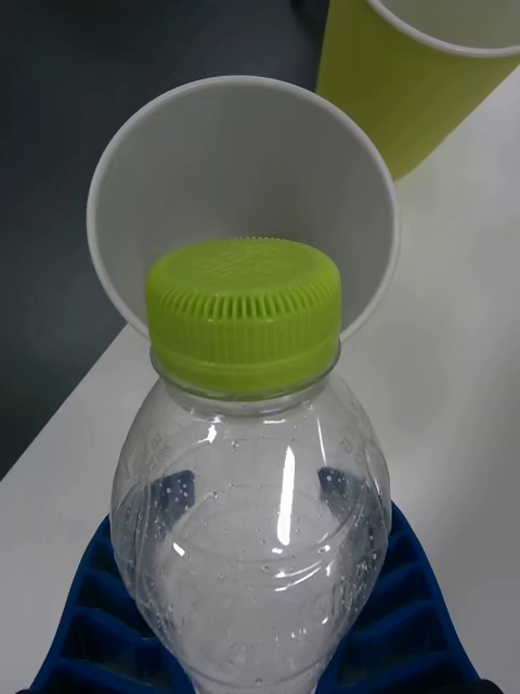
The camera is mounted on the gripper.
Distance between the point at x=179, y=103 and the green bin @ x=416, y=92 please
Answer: 21.2 centimetres
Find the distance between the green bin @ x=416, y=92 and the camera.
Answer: 36.7 centimetres
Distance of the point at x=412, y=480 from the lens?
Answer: 49.6 centimetres
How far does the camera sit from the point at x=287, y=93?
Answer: 30.0 centimetres
